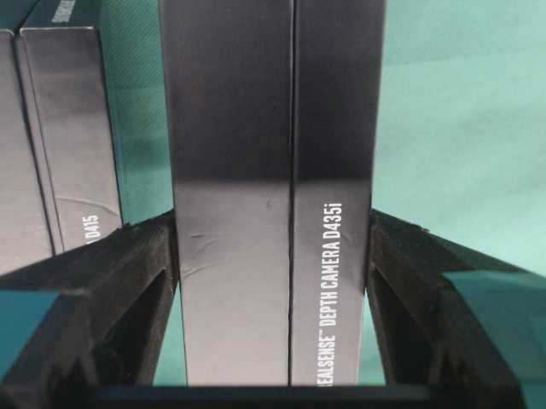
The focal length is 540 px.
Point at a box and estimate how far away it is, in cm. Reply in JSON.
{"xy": [226, 48], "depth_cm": 12.6}
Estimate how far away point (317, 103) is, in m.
0.132
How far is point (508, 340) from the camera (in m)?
0.085
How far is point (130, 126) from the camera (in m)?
0.256
